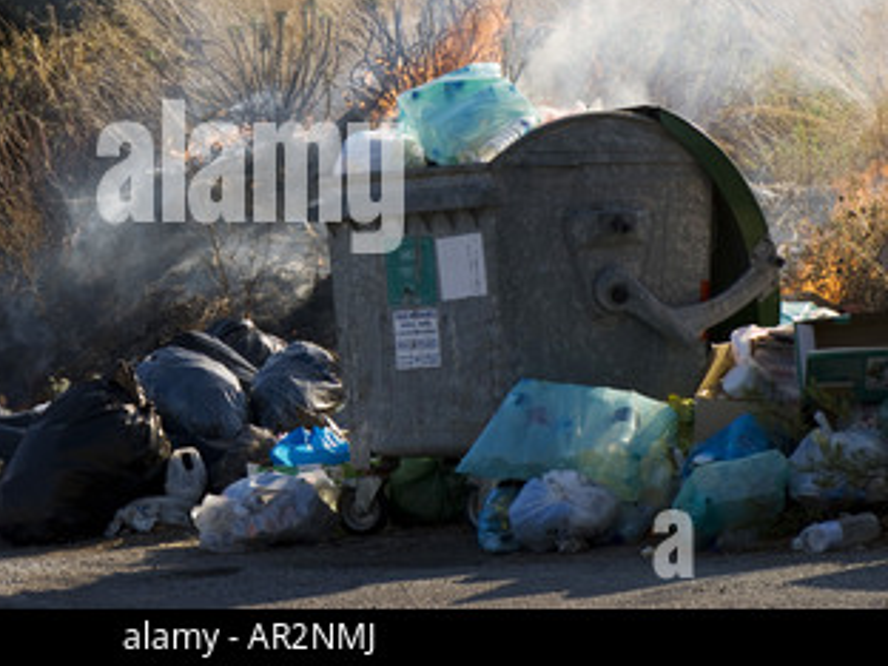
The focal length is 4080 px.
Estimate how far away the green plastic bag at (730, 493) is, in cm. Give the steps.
Edge pixels: (673, 500), (787, 500)
Physical span ≈ 34.9 cm
Span in pixels = 787 − 673 = 114 px
Depth = focal length × physical span ÷ span in pixels = 4080 × 34.9 ÷ 114 = 1249.1 cm
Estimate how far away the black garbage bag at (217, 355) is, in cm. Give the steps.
Edge pixels: (176, 334), (253, 380)
Physical span ≈ 38.9 cm
Span in pixels = √((253 − 176)² + (380 − 334)²) = 90 px
Depth = focal length × physical span ÷ span in pixels = 4080 × 38.9 ÷ 90 = 1763.5 cm
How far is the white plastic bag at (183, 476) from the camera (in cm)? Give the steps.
Edge pixels: (187, 446), (187, 503)
Physical span ≈ 21.9 cm
Span in pixels = 503 − 446 = 57 px
Depth = focal length × physical span ÷ span in pixels = 4080 × 21.9 ÷ 57 = 1567.6 cm
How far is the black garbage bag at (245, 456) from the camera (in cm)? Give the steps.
Edge pixels: (208, 477), (276, 436)
Physical span ≈ 31.2 cm
Span in pixels = √((276 − 208)² + (477 − 436)²) = 79 px
Depth = focal length × physical span ÷ span in pixels = 4080 × 31.2 ÷ 79 = 1611.3 cm
